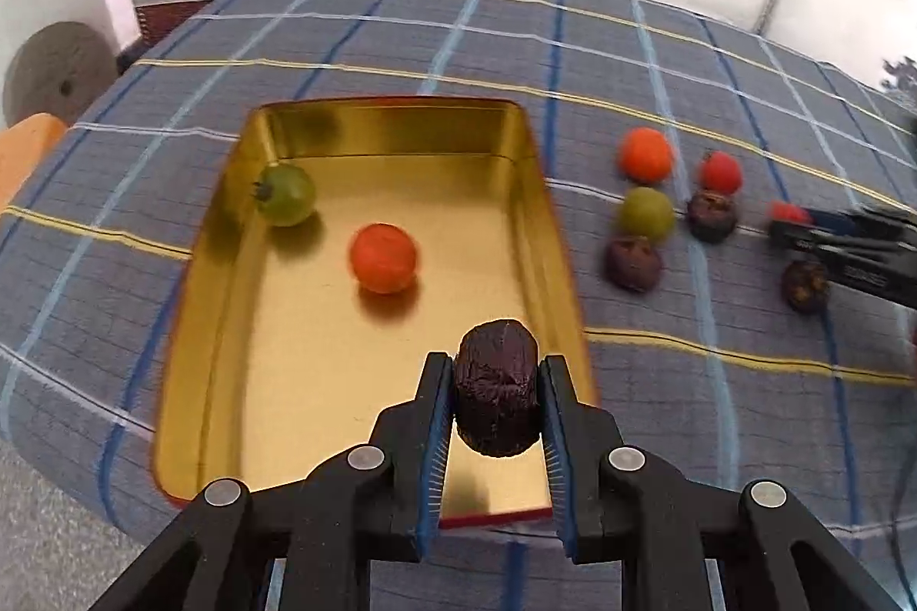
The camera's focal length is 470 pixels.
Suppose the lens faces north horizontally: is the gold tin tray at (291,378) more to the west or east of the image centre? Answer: west
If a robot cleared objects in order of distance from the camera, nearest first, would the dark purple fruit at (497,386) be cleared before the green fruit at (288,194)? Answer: yes
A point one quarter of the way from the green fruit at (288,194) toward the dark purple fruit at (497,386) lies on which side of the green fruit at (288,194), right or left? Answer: right
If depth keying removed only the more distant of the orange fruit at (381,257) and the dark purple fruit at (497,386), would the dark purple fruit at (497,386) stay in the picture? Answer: yes
